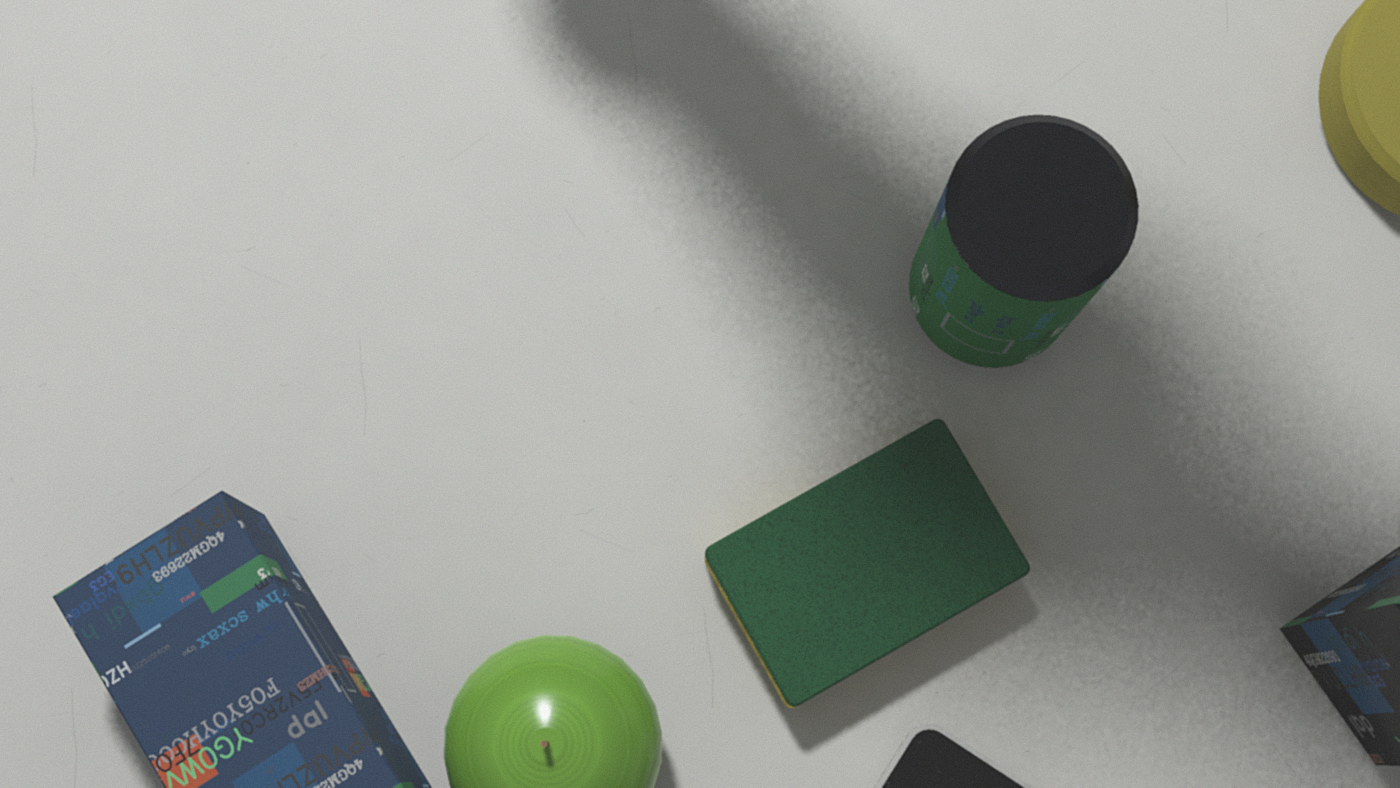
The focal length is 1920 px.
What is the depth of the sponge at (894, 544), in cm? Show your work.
Actual span ~ 10.6 cm
Edge pixels: (743, 631), (986, 492)
Span in pixels = sqrt((986 - 743)**2 + (631 - 492)**2) = 280 px
Depth = focal length * actual span / span in pixels = 1920 * 10.6 / 280 = 72.7 cm
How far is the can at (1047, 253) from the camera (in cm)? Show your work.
Actual span ~ 6.2 cm
Edge pixels: (937, 205), (1107, 280)
Span in pixels = sqrt((1107 - 937)**2 + (280 - 205)**2) = 186 px
Depth = focal length * actual span / span in pixels = 1920 * 6.2 / 186 = 64.0 cm
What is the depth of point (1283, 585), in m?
0.751
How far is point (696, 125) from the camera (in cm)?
78.5
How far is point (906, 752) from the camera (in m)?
0.730
